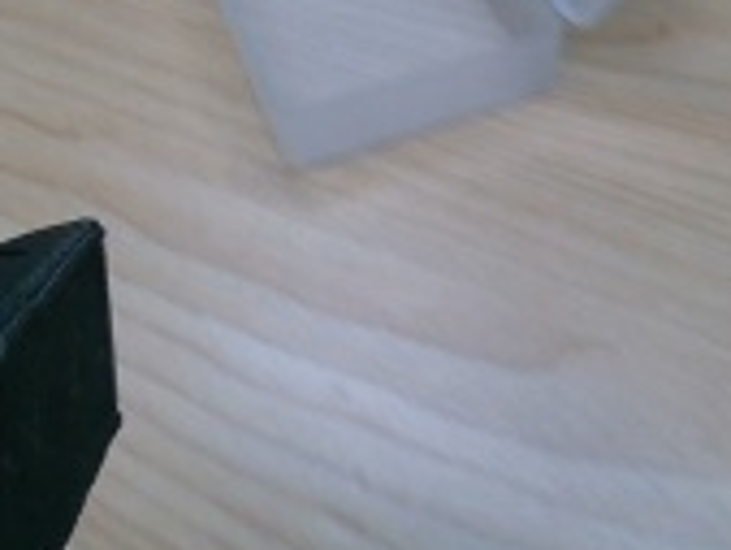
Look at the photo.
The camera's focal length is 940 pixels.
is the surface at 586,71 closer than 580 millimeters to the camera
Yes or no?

Yes

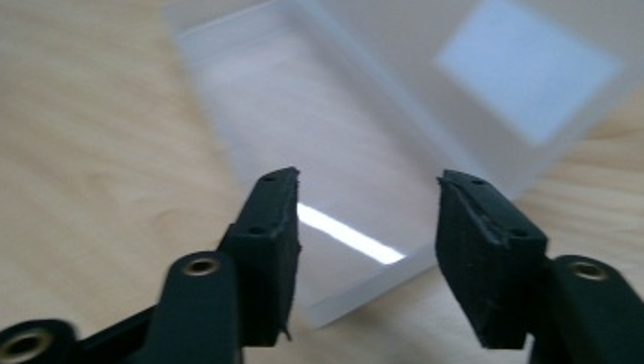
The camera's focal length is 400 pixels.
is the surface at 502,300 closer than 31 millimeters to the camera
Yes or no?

No

